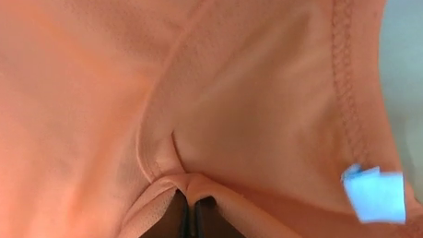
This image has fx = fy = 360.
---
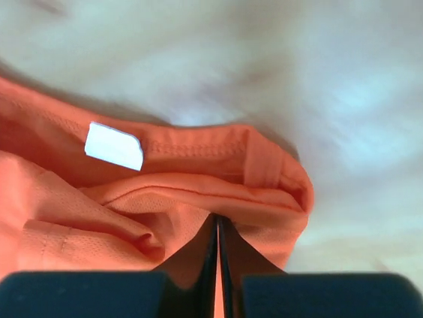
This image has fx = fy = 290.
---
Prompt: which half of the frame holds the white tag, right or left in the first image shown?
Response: Right

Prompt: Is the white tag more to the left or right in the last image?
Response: Left

